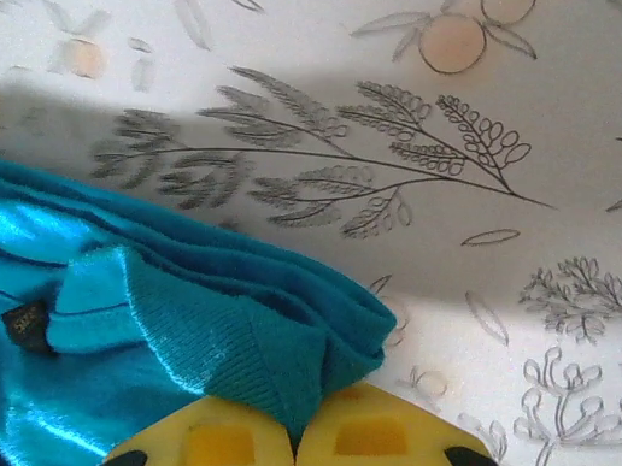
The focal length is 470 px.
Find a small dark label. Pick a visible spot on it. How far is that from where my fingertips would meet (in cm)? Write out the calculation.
Where the fingertips would meet: pixel (295, 396), depth ≈ 9.3 cm
Small dark label: pixel (21, 322), depth ≈ 12.4 cm
Forward = object depth − fingertip depth = 12.4 − 9.3 = 3.1 cm
Right of the fingertips ≈ -7.2 cm
Down from the fingertips ≈ -0.8 cm
Straight-line distance = √(forward² + right² + down²) = √(3.1² + (-7.2)² + (-0.8)²) = 7.9 cm
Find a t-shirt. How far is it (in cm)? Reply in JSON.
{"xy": [250, 344], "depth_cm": 7.4}
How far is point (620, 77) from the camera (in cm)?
7.8
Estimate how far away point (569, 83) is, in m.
0.081
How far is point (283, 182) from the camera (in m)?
0.109
